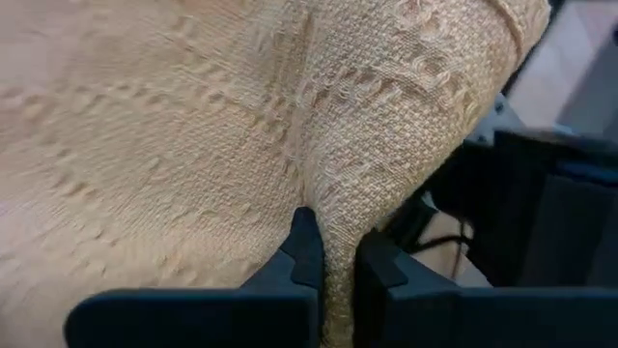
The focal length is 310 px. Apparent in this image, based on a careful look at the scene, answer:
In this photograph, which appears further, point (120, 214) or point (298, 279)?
point (120, 214)

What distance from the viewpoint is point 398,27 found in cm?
8.6

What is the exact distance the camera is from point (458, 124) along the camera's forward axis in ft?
0.294

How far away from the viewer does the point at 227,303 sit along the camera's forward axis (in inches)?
1.33

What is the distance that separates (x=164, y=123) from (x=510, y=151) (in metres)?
0.173

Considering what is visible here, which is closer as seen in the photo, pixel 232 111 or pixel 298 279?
pixel 298 279

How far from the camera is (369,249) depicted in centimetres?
7.4

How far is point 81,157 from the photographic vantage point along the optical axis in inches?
6.52

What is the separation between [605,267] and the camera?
0.359 ft

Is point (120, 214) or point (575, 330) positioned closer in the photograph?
point (575, 330)

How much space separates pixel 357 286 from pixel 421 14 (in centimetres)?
7.4

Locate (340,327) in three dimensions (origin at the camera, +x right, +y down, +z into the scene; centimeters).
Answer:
(0.8, 3.9, 8.1)

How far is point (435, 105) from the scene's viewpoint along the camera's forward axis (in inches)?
3.37

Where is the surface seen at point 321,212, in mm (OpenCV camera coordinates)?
(4, 11, 90)

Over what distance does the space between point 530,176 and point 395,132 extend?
8.1 cm

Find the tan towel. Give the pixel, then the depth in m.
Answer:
[340, 197], 0.087 m

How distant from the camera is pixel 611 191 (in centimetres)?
10.6

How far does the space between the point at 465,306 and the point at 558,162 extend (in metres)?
0.114
